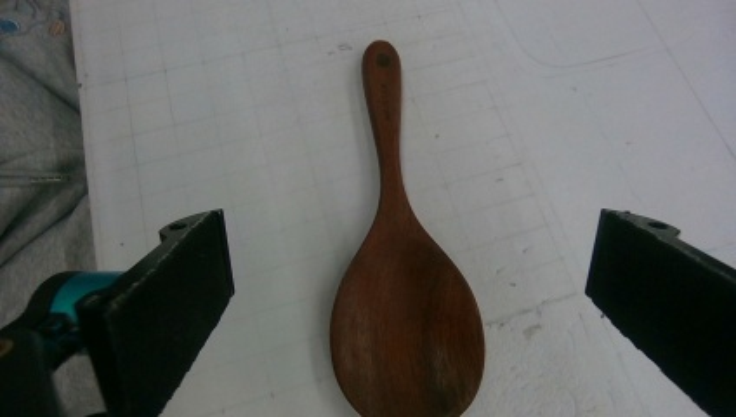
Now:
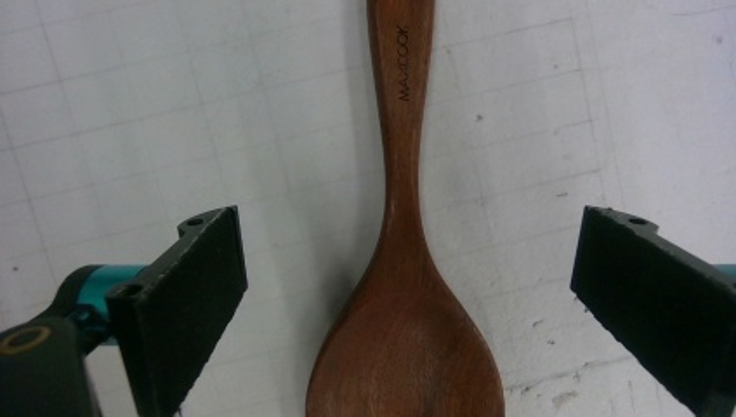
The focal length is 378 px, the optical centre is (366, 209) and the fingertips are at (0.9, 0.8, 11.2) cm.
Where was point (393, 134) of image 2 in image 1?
[382, 139]
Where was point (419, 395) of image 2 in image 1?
[417, 326]
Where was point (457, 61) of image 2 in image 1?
[419, 105]
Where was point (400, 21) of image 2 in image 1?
[381, 81]
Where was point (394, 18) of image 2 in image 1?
[378, 79]
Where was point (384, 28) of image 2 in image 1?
[373, 84]
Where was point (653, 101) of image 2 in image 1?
[544, 122]
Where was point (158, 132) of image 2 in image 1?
[232, 151]
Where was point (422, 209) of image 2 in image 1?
[406, 190]
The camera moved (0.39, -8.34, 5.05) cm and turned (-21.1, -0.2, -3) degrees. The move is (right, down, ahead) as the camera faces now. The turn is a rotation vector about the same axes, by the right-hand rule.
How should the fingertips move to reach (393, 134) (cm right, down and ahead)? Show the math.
Match in image 1: (382, 139)
Lens distortion: small
Without the rotation = (382, 139) rotated by (21.1, 0.2, 3) degrees = (394, -22)
Parallax in y = -22 - 134 = -156 px
Pixels from centre = -22 - 209 = -231 px
Depth = (focal length × move down - pixels from centre × move ahead) / parallax = (378 × (-8.34) - (-231) × 5.05) / (-156) = (-3152.52 - (-1166.55)) / (-156) = -1985.97 / (-156) = 12.7 cm
Right of the camera = (x - centre x) × depth / focal length = (393 - 366) × 12.7 / 378 = 0.9 cm
Down from the camera = (y - centre y) × depth / focal length = (134 - 209) × 12.7 / 378 = -2.5 cm
From the fingertips = (right, down, depth) - fingertips = (0.9, -2.5, 12.7) - (0.9, 0.8, 11.2) = (0.0, -3.3, 1.5) cm
Between the fingers? no
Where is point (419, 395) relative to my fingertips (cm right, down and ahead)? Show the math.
Match in image 1: (417, 326)
Lens distortion: small
Without the rotation = (417, 326) rotated by (21.1, 0.2, 3) degrees = (414, 186)
Parallax in y = 186 - 395 = -209 px
Pixels from centre = 186 - 209 = -23 px
Depth = (focal length × move down - pixels from centre × move ahead) / parallax = (378 × (-8.34) - (-23) × 5.05) / (-209) = (-3152.52 - (-116.15)) / (-209) = -3036.37 / (-209) = 14.5 cm
Right of the camera = (x - centre x) × depth / focal length = (419 - 366) × 14.5 / 378 = 2.0 cm
Down from the camera = (y - centre y) × depth / focal length = (395 - 209) × 14.5 / 378 = 7.1 cm
From the fingertips = (right, down, depth) - fingertips = (2.0, 7.1, 14.5) - (0.9, 0.8, 11.2) = (1.1, 6.3, 3.3) cm
Between the fingers? no
